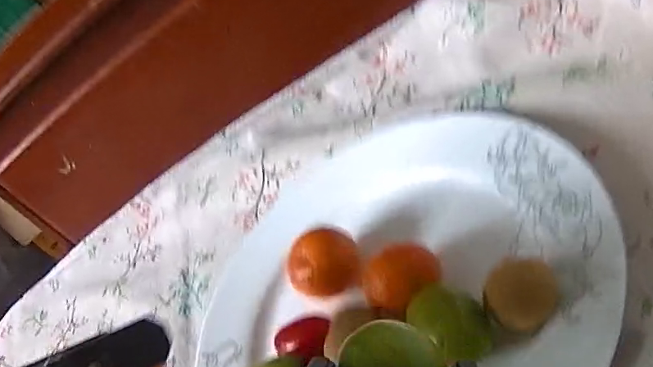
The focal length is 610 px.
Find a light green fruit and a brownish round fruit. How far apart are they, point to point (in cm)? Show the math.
Light green fruit: pixel (451, 319), depth ≈ 21.4 cm
Brownish round fruit: pixel (519, 292), depth ≈ 20.7 cm
Gap in the image plane ≈ 2.5 cm
Depth gap = 21.4 − 20.7 = 0.7 cm
Total distance = √(gap in the image plane² + depth gap²) = √(2.5² + 0.7²) = 2.6 cm
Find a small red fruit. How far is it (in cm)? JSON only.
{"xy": [301, 335], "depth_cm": 25.3}
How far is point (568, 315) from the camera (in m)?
0.21
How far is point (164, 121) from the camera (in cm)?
39.6
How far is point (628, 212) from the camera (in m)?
0.23
